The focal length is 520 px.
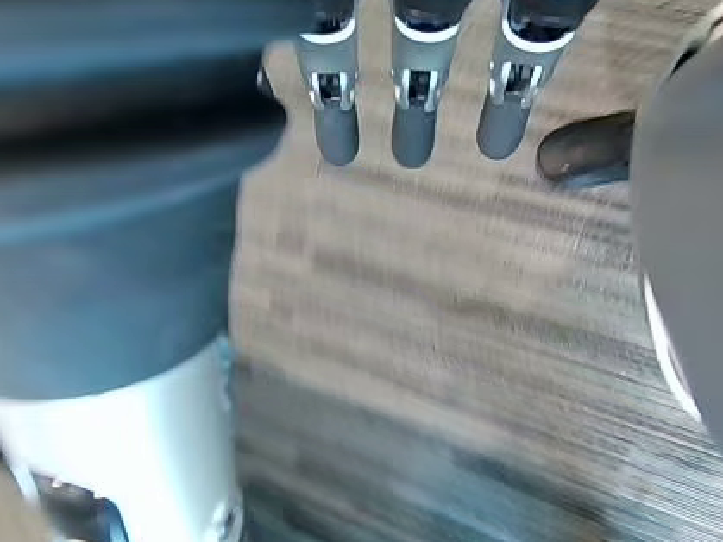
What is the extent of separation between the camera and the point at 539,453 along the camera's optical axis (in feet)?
2.084

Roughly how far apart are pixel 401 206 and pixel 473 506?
1.342ft

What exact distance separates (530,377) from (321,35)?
0.581m

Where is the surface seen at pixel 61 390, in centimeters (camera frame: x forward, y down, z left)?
(6.9, 1.6, 3.9)

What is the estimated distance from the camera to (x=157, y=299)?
0.222ft

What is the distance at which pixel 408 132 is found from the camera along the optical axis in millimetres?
176

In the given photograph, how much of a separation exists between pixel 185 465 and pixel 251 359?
2.427 feet

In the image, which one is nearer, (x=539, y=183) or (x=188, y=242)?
(x=188, y=242)

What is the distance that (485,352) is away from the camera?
2.114ft

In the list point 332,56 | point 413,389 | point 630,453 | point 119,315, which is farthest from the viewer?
point 413,389

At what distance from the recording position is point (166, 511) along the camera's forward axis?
0.083 metres

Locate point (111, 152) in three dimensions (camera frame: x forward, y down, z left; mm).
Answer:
(55, -12, 26)

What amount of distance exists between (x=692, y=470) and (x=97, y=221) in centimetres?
69.4

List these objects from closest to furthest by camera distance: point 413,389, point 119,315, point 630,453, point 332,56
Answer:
point 119,315 → point 332,56 → point 630,453 → point 413,389

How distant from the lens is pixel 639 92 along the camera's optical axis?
53.9 cm

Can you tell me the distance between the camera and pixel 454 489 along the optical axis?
2.263 ft

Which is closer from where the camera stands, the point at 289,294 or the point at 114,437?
the point at 114,437

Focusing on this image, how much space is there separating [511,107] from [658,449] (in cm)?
58.2

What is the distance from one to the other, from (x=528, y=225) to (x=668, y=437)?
0.947 ft

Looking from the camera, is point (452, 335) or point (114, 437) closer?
point (114, 437)

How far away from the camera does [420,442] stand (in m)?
0.700

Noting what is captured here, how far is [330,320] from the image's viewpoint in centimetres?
72.8

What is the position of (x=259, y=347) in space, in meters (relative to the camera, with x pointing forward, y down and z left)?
(0.787, 0.116, 0.153)
